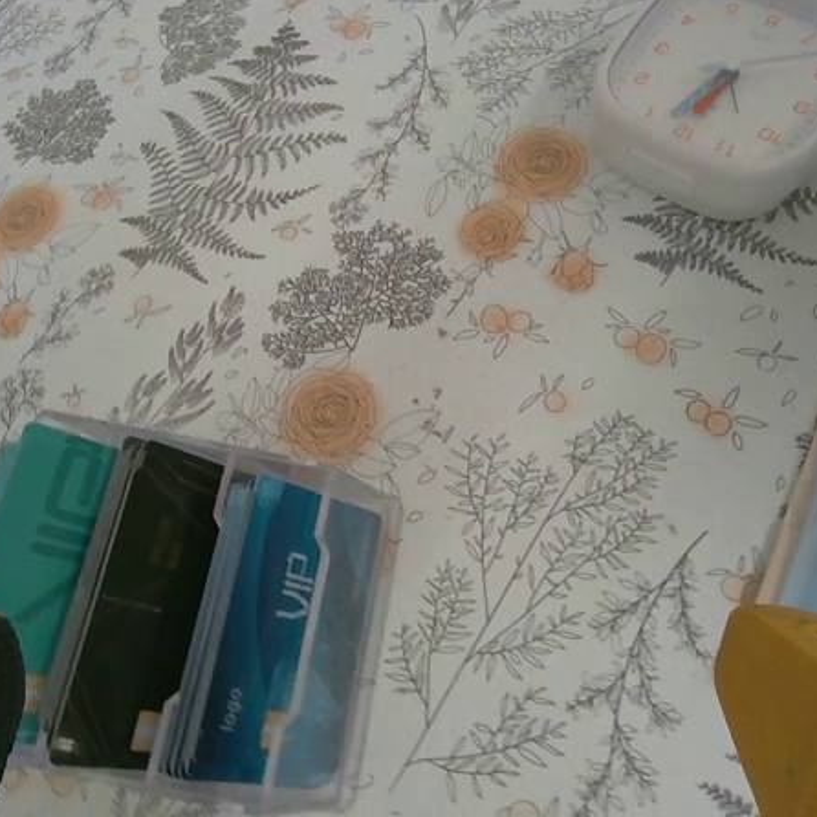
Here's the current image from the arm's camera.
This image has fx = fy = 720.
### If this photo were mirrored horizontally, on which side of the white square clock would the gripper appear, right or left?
right

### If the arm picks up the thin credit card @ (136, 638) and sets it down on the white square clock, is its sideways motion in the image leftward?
no

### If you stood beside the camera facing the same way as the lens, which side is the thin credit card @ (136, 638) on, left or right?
left

